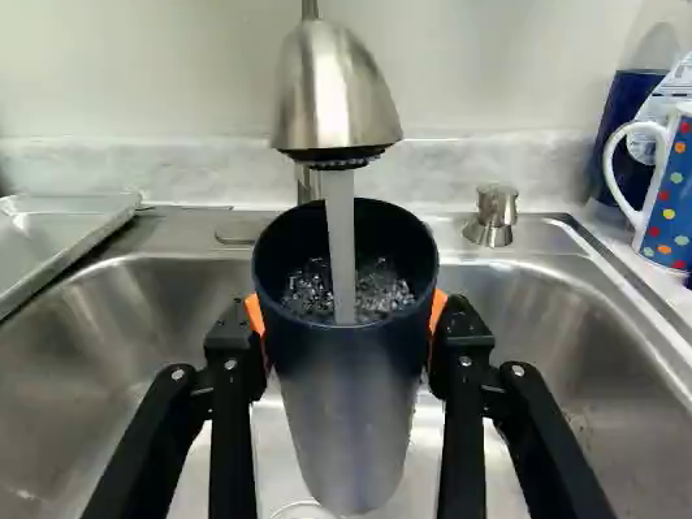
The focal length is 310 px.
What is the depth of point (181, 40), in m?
0.376
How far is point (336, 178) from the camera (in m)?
0.120
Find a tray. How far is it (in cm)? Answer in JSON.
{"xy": [14, 250], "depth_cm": 37.7}
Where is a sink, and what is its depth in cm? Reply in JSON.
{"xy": [59, 360], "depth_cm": 30.4}
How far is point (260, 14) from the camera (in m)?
0.357
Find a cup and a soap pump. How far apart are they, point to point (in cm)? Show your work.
Cup: pixel (344, 424), depth ≈ 12.1 cm
Soap pump: pixel (491, 217), depth ≈ 33.6 cm
Difference in the image plane ≈ 18.2 cm
Depth difference = 33.6 - 12.1 = 21.5 cm
Straight-line distance = √(difference in the image plane² + depth difference²) = √(18.2² + 21.5²) = 28.2 cm
